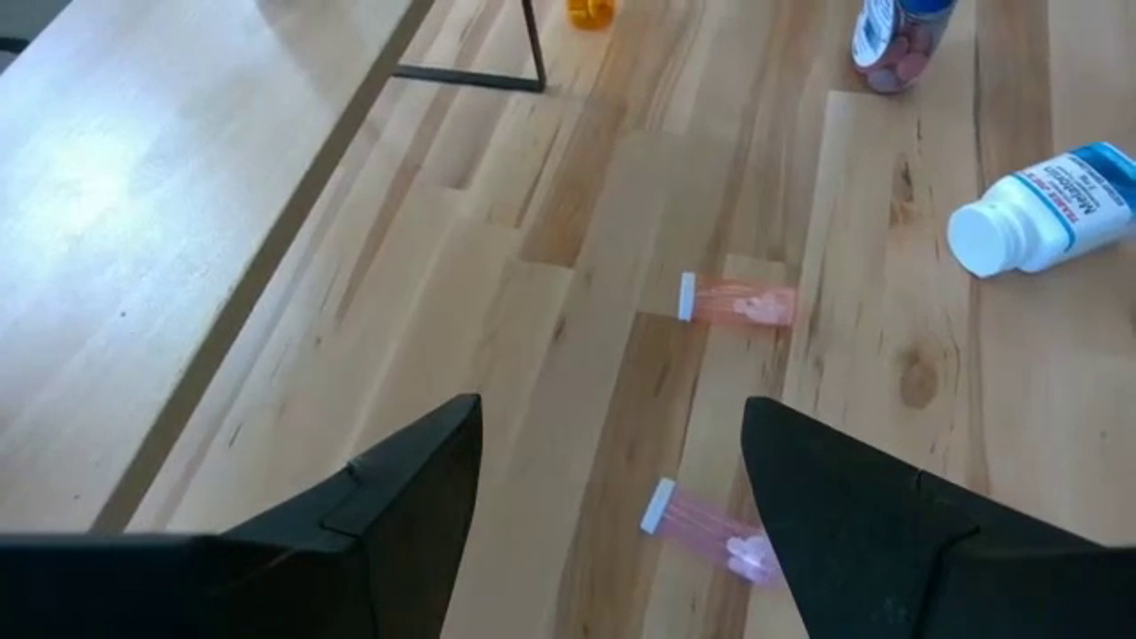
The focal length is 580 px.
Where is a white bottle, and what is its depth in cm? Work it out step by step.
Location: (1055, 212)
Endpoints: (1028, 169), (1064, 260)
Size in the image = sqrt((1064 - 1028)**2 + (260 - 169)**2) = 98 px
Real size ~ 5.1 cm
Distance from the camera = focal length * real size / size in the image = 580 * 5.1 / 98 = 30.2 cm
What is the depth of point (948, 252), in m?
0.329
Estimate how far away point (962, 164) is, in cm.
35.3
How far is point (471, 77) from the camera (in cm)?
45.0
